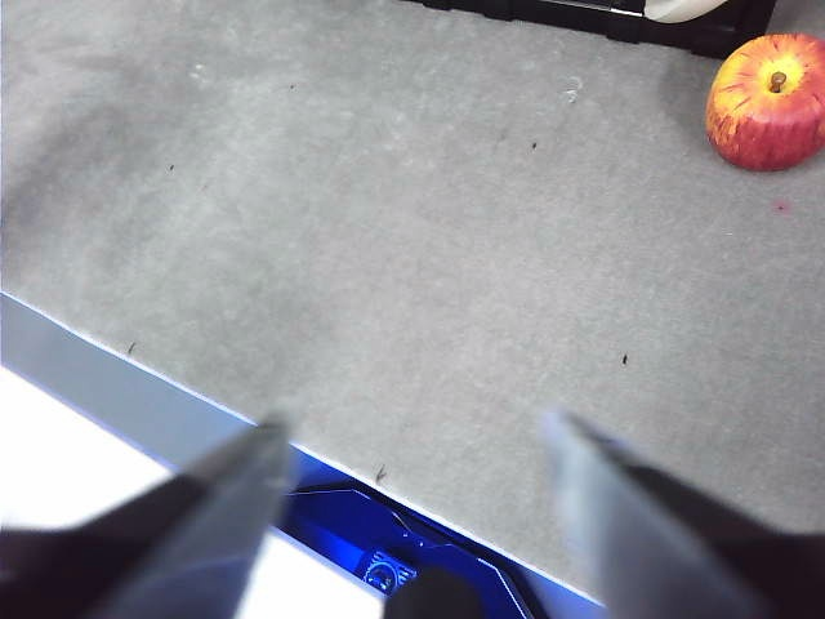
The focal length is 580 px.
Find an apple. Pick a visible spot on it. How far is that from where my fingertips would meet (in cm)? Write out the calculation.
Where the fingertips would meet: at (422, 419), depth: about 13.4 cm
Apple: at (768, 99), depth: about 33.3 cm
Forward = object depth - fingertip depth = 33.3 - 13.4 = 19.9 cm
Right of the fingertips: about 19.7 cm
Down from the fingertips: about -14.4 cm
Total distance = sqrt(forward^2 + right^2 + down^2) = sqrt(19.9^2 + 19.7^2 + (-14.4)^2) = 31.5 cm
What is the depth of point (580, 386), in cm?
35.1
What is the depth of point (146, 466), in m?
0.406
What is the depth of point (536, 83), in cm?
45.1
